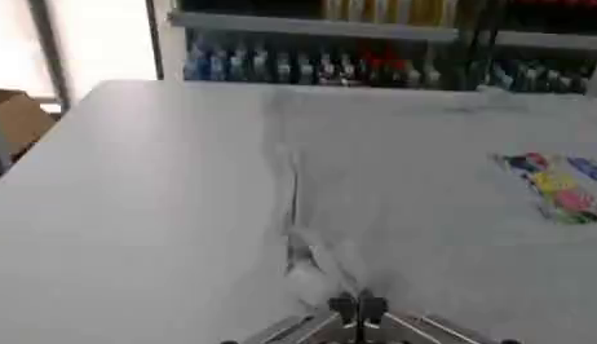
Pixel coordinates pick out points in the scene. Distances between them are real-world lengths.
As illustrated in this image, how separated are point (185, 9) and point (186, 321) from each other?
1.210 m

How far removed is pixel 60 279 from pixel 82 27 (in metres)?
1.939

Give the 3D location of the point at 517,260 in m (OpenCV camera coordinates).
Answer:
(0.163, 0.066, 0.302)

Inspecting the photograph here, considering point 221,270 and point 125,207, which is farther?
point 125,207

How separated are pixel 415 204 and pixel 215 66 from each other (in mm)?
1163

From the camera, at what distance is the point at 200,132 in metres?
0.510

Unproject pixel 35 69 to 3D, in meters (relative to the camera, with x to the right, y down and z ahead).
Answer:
(-1.179, -0.458, 2.038)

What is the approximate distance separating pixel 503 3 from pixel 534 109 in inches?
29.90

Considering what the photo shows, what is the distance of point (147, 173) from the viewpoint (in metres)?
0.429

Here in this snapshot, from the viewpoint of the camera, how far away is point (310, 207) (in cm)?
37.1

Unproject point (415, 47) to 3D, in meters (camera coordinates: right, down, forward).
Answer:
(0.435, -0.459, 1.575)

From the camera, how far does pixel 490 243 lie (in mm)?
321

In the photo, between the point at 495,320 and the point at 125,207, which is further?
the point at 125,207

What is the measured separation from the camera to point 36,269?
0.313 meters

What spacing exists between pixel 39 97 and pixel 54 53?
263mm

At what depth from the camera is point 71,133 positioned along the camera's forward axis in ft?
1.617

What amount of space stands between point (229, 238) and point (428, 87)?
1240 mm

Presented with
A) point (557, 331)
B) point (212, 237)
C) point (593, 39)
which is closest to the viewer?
point (557, 331)

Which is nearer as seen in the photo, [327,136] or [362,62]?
[327,136]

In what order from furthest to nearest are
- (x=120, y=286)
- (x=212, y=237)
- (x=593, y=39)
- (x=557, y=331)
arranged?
(x=593, y=39), (x=212, y=237), (x=120, y=286), (x=557, y=331)

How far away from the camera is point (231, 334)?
267 millimetres

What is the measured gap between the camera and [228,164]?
0.448 metres

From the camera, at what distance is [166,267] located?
318mm
